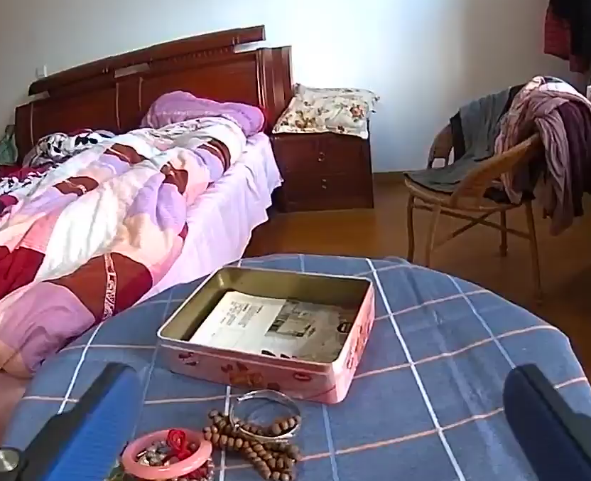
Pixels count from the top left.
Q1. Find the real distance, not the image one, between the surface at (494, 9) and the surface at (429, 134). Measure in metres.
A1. 0.93 m.

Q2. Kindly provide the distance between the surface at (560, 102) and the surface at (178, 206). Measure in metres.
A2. 1.16 m.

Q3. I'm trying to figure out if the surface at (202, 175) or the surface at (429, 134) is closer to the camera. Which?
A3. The surface at (202, 175).

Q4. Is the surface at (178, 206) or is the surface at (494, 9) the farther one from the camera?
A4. The surface at (494, 9).

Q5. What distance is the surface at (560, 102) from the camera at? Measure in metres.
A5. 1.07 m.

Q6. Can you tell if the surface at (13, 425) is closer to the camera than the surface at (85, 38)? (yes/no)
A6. Yes.

